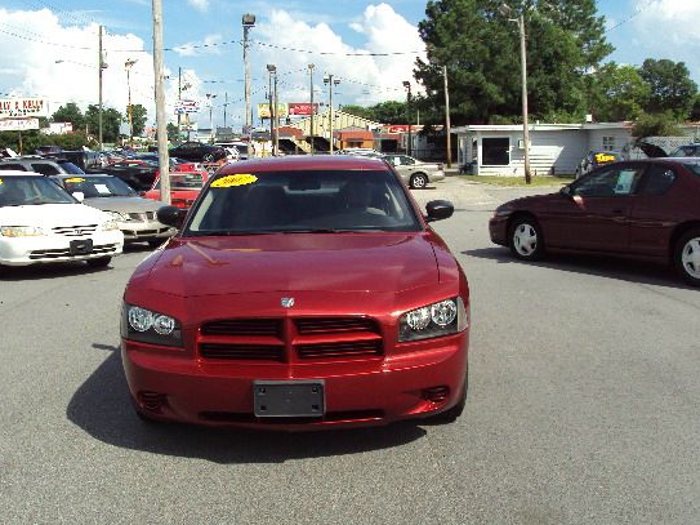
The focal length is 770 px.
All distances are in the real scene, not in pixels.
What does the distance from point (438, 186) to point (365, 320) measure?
34.1 metres

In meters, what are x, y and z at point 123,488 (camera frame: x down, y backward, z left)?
(1.10, -3.74, 1.11)

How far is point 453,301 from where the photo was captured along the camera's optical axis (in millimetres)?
4125

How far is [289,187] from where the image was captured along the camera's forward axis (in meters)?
5.53

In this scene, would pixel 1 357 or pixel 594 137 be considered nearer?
pixel 1 357

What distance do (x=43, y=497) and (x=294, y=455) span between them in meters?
1.26

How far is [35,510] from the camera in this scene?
3.52 meters

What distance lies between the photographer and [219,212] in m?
5.40

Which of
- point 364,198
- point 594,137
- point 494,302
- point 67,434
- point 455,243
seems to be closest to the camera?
point 67,434

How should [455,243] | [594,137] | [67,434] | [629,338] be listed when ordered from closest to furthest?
[67,434] < [629,338] < [455,243] < [594,137]

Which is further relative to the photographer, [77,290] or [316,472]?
[77,290]

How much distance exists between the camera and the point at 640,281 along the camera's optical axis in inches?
384

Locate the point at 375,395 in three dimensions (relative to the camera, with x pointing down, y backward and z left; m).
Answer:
(0.65, -3.81, -0.13)

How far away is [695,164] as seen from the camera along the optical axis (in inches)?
384

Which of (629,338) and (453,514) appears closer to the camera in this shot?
(453,514)

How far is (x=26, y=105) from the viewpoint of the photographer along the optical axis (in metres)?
77.7

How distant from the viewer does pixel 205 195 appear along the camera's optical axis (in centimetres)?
560

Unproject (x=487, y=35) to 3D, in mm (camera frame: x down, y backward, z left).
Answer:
(-18008, -61868, -10943)

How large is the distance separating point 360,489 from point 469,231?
521 inches

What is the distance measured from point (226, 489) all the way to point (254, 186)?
2.44 metres

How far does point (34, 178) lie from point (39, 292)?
10.6 ft

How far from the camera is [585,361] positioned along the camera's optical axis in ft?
19.8

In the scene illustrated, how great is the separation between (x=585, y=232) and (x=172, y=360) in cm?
798
